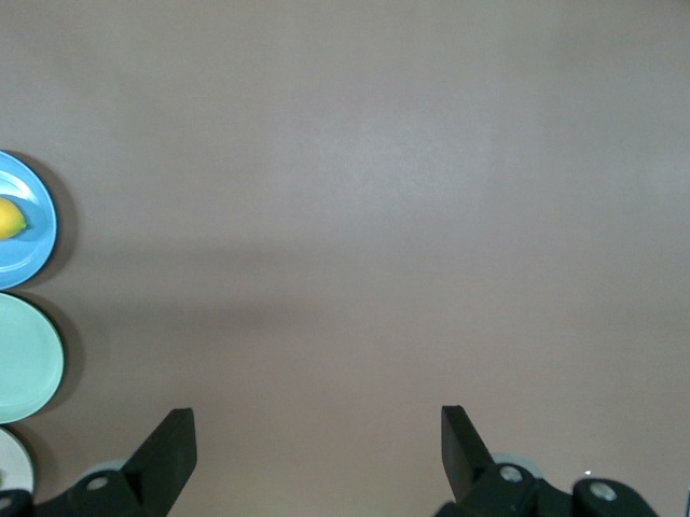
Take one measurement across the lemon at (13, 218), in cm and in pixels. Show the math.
Real size ≈ 4.5 cm
Edge pixels: (13, 203), (13, 236)
Apparent size = 236 - 203 = 33 px
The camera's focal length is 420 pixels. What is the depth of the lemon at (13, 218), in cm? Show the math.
Depth = focal length × real size / apparent size = 420 × 4.5 / 33 = 57.3 cm
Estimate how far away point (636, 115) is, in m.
0.62
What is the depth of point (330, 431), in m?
0.67
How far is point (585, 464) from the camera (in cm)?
71.5
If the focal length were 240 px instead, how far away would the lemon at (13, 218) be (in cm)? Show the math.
Depth = focal length × real size / apparent size = 240 × 4.5 / 33 = 32.7 cm
